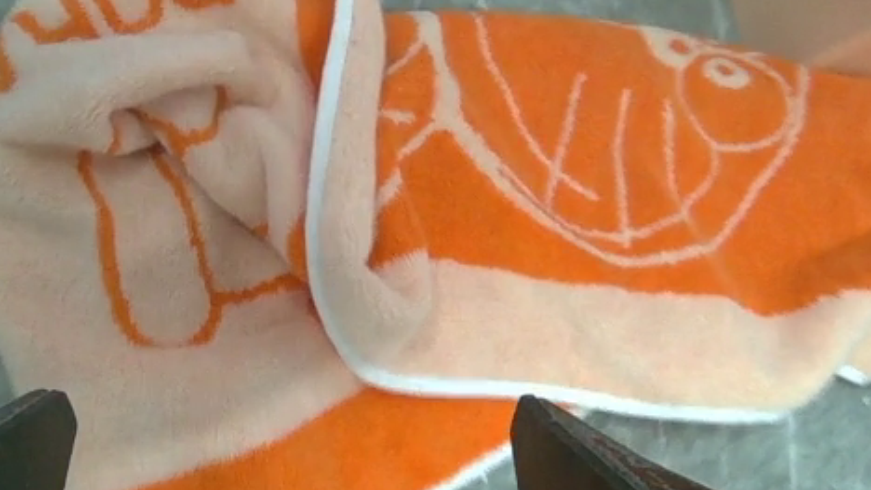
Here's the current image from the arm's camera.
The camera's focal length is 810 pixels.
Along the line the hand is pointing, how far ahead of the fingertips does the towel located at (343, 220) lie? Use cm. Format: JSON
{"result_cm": 9.5}
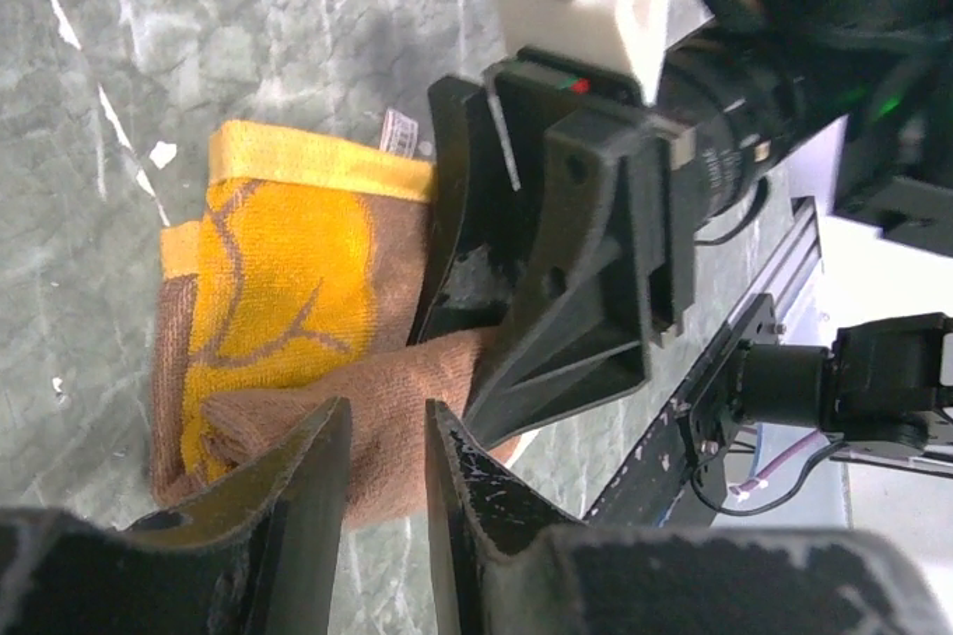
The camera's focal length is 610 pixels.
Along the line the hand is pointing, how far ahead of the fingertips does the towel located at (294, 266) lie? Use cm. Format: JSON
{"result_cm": 5.8}
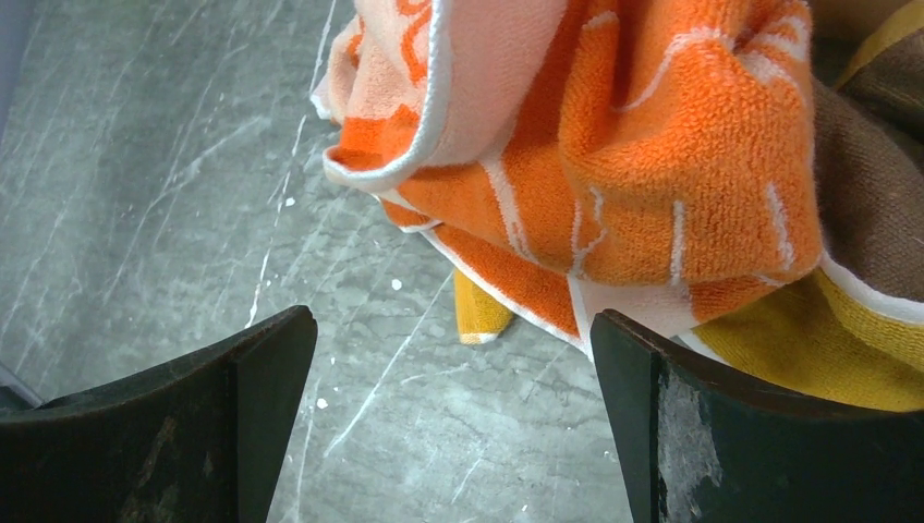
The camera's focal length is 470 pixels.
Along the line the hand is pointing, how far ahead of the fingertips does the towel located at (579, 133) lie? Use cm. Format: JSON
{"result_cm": 2.9}
